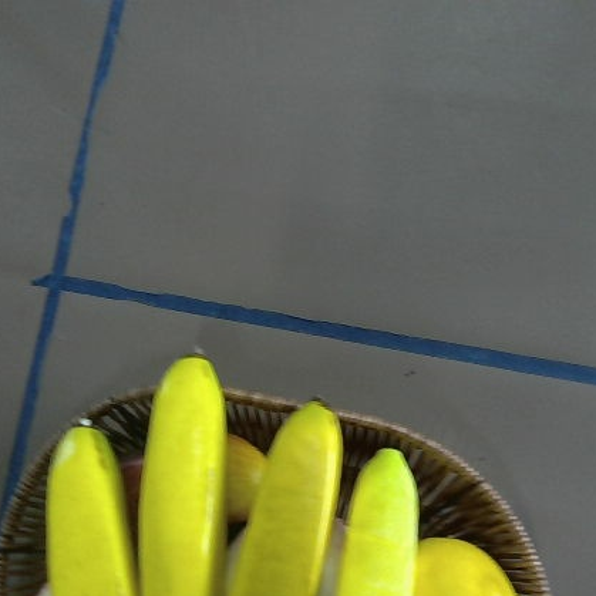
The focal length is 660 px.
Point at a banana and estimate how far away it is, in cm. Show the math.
Pixel: (88, 544)
Endpoints: (47, 564), (132, 551)
Apparent span = √((132 − 47)² + (564 − 551)²) = 86 px
Real span ≈ 4.1 cm
Distance = focal length × real span / apparent span = 660 × 4.1 / 86 = 31.5 cm
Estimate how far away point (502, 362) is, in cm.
39.3
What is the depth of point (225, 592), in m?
0.317
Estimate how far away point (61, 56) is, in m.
0.461
